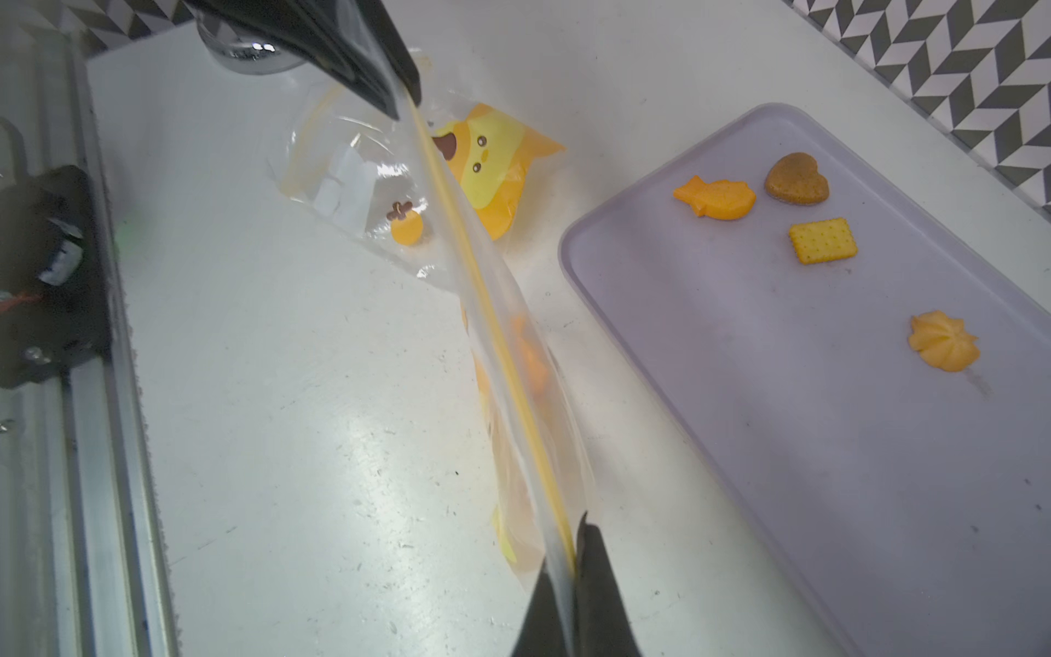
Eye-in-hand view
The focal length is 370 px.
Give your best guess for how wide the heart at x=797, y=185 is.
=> 2.1 inches
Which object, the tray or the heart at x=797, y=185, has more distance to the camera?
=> the heart
